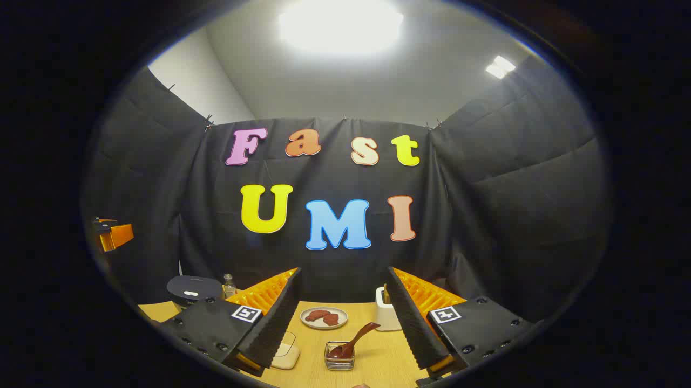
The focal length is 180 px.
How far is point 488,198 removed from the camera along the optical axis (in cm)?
68.1

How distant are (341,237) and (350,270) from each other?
0.22 metres

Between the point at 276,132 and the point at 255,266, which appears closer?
the point at 255,266

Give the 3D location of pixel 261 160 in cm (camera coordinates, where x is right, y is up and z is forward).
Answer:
(-56.0, 27.2, 100.6)

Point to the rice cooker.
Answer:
(191,289)

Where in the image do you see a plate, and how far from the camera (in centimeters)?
(324, 317), 57.1 centimeters

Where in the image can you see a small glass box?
(339,362)

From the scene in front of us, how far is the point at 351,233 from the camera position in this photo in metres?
0.94

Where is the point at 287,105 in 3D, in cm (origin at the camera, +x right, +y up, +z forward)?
(-107.1, 186.5, 257.9)

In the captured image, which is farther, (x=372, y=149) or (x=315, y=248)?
(x=372, y=149)

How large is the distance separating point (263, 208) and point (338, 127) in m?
0.80

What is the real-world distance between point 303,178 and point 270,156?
0.959 feet

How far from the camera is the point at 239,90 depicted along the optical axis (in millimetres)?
2086

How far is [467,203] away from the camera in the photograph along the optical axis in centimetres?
84.3

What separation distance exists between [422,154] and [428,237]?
26.54 inches

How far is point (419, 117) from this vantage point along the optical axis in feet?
8.05

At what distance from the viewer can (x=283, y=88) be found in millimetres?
2147

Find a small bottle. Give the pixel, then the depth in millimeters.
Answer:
(229, 284), 553 millimeters

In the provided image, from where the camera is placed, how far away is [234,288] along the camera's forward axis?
0.56 meters

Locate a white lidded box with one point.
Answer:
(286,353)

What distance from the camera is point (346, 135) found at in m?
1.14

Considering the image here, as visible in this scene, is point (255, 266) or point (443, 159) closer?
point (255, 266)

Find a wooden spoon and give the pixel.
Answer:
[353, 339]
